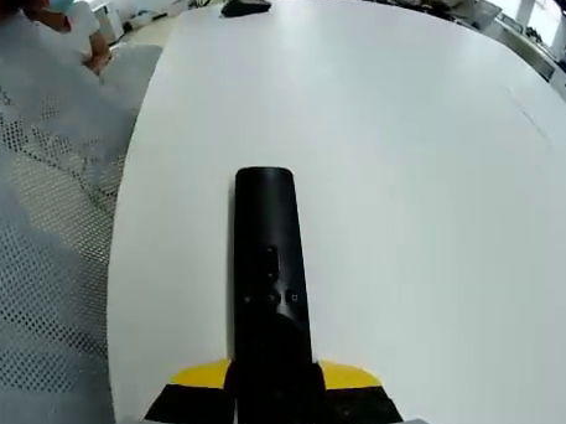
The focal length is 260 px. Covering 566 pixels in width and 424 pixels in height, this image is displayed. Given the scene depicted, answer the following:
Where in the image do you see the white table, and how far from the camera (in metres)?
(437, 195), 0.175 metres

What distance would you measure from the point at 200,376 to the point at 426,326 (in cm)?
12.6

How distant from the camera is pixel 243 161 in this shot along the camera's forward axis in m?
0.19

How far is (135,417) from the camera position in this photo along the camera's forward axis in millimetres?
97

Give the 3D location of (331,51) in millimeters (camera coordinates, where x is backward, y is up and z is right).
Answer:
(-303, 221, 66)

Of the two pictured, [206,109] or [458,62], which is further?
[458,62]

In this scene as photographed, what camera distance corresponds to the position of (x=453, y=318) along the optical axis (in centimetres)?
12.7

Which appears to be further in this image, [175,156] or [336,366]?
[175,156]

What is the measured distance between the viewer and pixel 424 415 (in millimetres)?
97

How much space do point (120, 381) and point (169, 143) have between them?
7.44 inches

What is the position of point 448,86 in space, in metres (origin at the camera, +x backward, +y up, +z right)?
(-0.274, 0.180, 0.225)

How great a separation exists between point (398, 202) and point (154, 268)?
169 mm

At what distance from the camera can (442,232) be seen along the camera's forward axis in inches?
6.23

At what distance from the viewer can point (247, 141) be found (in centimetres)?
20.3

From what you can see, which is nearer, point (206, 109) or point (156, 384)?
point (156, 384)

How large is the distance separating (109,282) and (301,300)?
0.420 feet

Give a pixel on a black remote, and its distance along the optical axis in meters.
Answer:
(269, 295), 0.121 meters

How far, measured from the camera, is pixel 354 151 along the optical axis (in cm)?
19.6

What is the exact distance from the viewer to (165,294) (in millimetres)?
139
